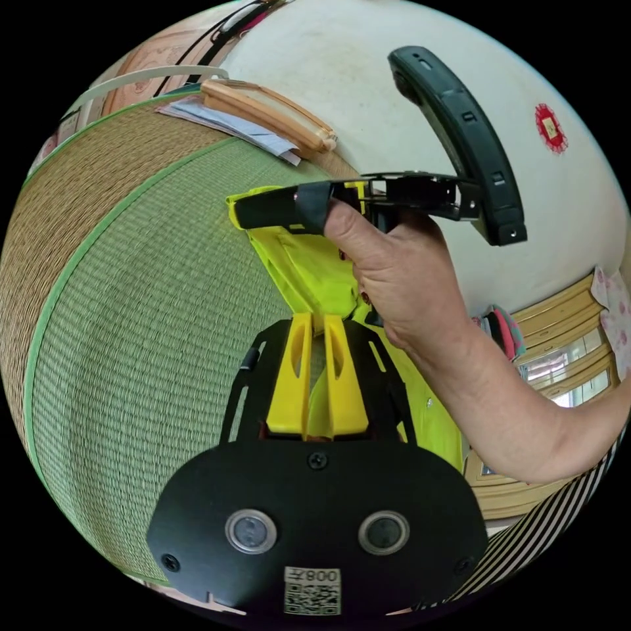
<question>Which one is closer to the lens, pixel (451,438) or pixel (351,403), in this image?</question>
<answer>pixel (351,403)</answer>
<question>What depth would a depth sensor at the camera report for pixel (254,283), in cm? Number only.</question>
<answer>17.2</answer>
<question>Give an estimate of the distance between pixel (194,302) and pixel (451,438). Report lengths in cm. Number only.</question>
<answer>64.9</answer>
<question>How far is pixel (194,302) from where the picture was taken, in cm? Number only.</question>
<answer>12.7</answer>
<question>Check: pixel (254,246) nearer than 8 cm to camera?</question>
<answer>Nope</answer>
